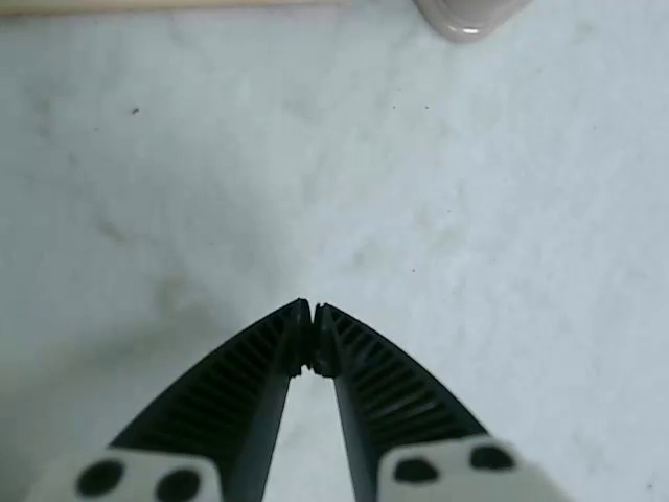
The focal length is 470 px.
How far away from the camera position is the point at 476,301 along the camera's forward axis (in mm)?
197

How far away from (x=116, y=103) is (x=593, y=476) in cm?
25.6

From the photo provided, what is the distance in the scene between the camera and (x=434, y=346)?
0.189 metres

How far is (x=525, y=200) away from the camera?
20.8 centimetres

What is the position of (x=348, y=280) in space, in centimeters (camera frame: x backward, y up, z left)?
(-17.3, -1.1, -0.1)

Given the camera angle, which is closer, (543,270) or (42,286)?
(42,286)

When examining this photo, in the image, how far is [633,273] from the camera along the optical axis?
0.784 ft

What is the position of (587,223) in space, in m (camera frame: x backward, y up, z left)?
(-0.224, 0.013, -0.115)

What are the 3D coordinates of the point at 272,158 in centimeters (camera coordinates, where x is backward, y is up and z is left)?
(-16.1, 3.2, 2.5)

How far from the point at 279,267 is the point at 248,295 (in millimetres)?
14

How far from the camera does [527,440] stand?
21.0cm

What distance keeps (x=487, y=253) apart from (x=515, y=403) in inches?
2.66

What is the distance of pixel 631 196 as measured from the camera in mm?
237

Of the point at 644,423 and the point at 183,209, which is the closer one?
the point at 183,209

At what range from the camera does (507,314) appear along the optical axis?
20.4 cm

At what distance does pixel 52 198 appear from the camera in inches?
5.33

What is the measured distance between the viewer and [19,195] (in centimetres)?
13.3

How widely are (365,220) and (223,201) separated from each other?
5.2 centimetres

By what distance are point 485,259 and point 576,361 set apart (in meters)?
0.074

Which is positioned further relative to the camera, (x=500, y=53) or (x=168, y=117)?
(x=500, y=53)
